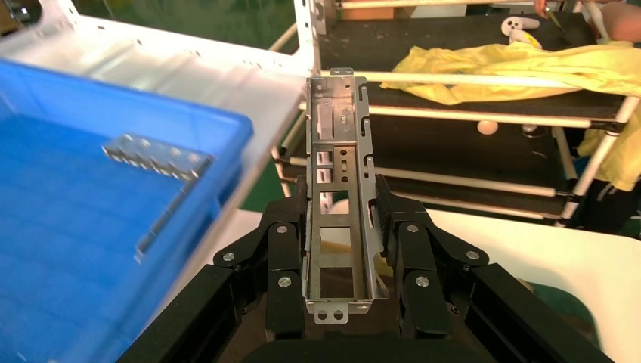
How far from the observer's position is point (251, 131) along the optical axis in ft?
1.110

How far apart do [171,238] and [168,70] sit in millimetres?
401

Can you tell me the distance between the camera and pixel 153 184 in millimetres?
351

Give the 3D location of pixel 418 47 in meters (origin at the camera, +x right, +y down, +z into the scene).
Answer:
(0.370, -0.527, 1.249)

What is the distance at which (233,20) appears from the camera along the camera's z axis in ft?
11.685

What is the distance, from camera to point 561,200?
1115 mm

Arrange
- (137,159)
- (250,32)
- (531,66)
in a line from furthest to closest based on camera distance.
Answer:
(250,32)
(531,66)
(137,159)

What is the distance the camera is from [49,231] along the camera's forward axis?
30.9cm

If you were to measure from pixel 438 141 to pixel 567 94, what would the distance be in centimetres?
53.2

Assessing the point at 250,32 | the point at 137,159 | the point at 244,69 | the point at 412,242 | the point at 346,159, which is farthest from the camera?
the point at 250,32

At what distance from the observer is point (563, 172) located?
124.6 centimetres

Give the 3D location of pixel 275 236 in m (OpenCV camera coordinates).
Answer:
(-0.016, 0.018, 0.116)

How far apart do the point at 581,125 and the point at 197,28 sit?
3.623 meters

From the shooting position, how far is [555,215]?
42.46 inches

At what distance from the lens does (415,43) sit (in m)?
1.277

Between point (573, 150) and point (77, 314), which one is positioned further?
point (573, 150)

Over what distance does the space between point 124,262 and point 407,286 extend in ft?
0.934

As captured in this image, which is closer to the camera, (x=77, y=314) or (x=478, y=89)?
(x=77, y=314)

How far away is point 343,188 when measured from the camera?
171 millimetres

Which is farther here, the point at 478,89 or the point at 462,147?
the point at 462,147

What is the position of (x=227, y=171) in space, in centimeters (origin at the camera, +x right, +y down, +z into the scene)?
(-8.7, -1.3, 30.7)

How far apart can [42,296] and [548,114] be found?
3.565ft

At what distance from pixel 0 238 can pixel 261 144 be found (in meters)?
0.268
